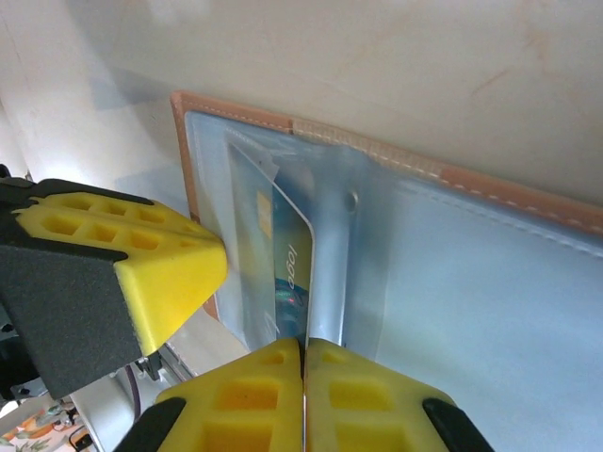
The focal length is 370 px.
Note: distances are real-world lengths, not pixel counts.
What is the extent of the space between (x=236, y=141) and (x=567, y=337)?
3.64 inches

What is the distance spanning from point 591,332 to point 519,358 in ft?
0.047

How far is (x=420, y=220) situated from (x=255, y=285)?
0.070m

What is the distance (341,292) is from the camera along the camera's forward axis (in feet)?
0.328

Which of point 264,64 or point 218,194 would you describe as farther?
point 218,194

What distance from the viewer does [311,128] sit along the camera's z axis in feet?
0.308

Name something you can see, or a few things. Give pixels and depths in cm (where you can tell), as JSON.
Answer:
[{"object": "clear sleeve", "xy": [330, 235]}, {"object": "blue card", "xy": [290, 267], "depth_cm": 10.6}]

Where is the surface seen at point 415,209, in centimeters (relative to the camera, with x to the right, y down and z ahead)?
(2.4, -0.3, 7.7)

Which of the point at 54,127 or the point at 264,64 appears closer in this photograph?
the point at 264,64

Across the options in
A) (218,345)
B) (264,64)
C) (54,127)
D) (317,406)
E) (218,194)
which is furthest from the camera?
(54,127)

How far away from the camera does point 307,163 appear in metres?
0.093

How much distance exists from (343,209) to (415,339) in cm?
3.6

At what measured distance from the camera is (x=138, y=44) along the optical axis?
0.148 meters

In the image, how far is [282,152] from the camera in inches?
3.90

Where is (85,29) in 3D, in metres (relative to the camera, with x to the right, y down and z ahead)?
(-0.108, -0.099, 0.184)

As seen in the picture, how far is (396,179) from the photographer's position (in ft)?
0.257

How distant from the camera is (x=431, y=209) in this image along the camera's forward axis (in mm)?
74

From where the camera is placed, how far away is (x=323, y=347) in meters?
0.084
